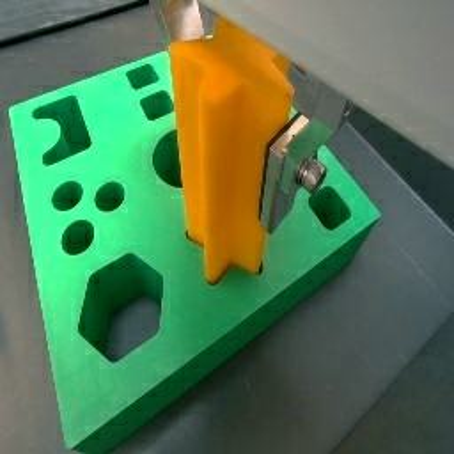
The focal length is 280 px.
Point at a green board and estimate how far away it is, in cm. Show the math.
Position in the image: (98, 156)
Edges: (42, 96), (238, 348)
Span in pixels = √((238 - 42)² + (348 - 96)²) = 319 px
Actual span ≈ 23.9 cm
Distance = focal length × actual span / span in pixels = 280 × 23.9 / 319 = 21.0 cm
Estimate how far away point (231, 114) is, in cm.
11.1
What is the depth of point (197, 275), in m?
0.177
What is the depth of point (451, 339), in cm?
19.9
